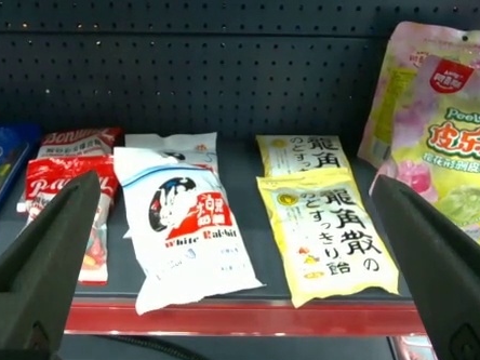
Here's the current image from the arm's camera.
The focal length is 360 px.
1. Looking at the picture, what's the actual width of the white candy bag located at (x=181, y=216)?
10.6 centimetres
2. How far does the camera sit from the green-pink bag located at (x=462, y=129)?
32.5 centimetres
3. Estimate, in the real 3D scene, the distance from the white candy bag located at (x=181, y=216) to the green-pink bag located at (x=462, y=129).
27.5 centimetres
